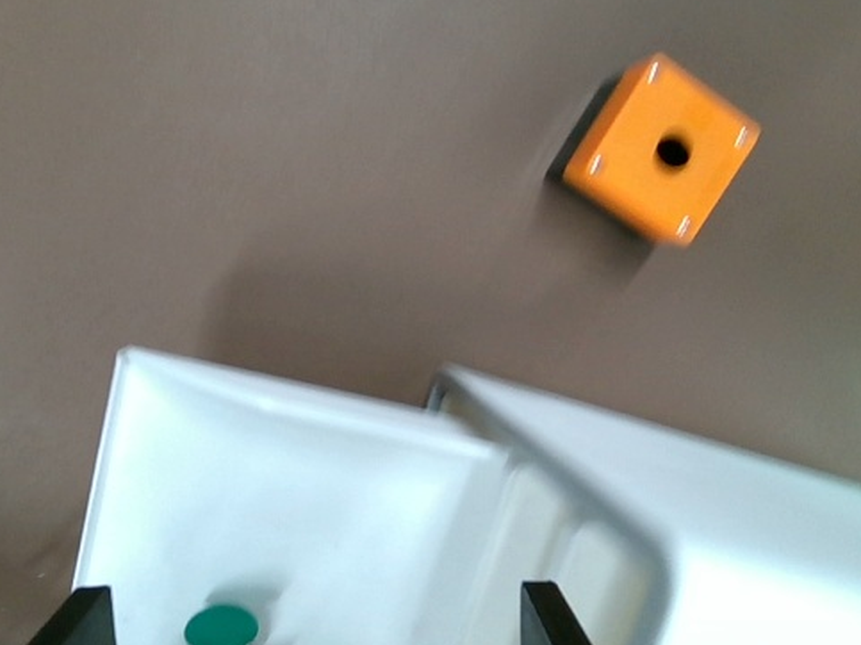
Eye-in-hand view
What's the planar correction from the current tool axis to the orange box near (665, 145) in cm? right by 18.5, then up by 14.6
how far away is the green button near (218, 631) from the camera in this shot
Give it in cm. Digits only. 35.7
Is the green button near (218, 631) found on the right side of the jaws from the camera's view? No
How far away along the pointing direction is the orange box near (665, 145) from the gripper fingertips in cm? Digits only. 24.2
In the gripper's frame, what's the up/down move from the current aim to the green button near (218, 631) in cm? down by 11.1
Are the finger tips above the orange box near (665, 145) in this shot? No
